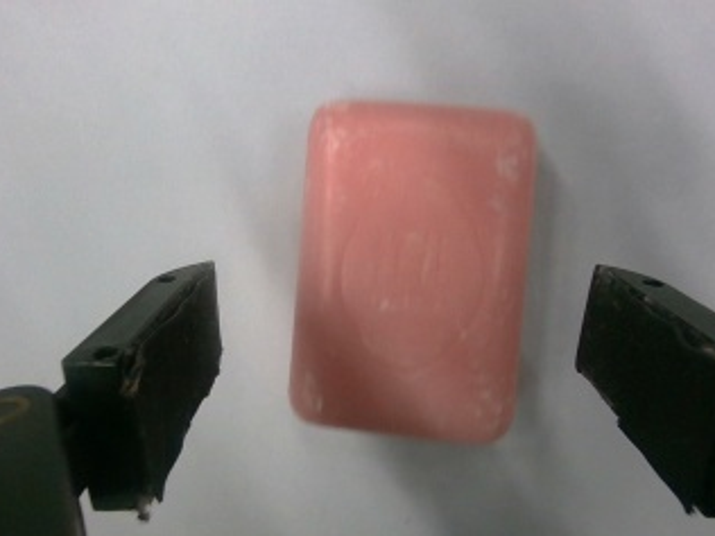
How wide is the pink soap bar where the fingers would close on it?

approx. 5.1cm

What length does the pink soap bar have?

approx. 7.6cm

